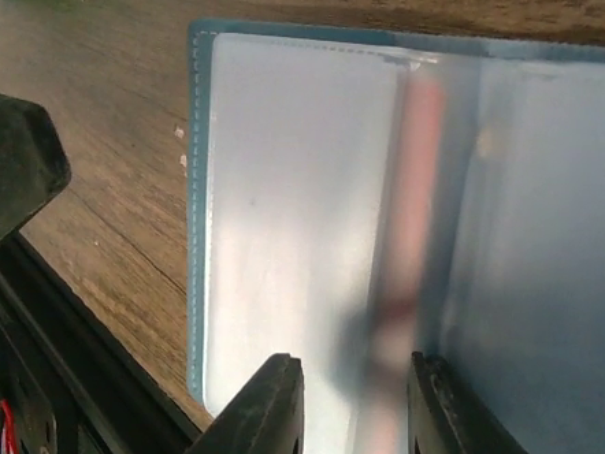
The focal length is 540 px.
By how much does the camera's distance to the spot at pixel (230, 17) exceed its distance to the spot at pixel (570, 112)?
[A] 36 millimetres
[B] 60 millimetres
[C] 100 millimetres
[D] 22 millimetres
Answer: B
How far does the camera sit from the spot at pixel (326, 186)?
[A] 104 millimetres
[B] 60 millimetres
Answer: A
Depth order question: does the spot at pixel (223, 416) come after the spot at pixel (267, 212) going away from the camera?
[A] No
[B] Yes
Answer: A
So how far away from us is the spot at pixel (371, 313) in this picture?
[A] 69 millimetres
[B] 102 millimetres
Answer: B
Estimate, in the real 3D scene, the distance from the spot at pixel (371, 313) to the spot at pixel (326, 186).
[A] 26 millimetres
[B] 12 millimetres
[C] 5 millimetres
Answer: A
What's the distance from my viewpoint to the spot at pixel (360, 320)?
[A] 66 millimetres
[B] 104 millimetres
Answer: B
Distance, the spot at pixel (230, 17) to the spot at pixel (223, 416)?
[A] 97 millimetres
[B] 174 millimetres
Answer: A
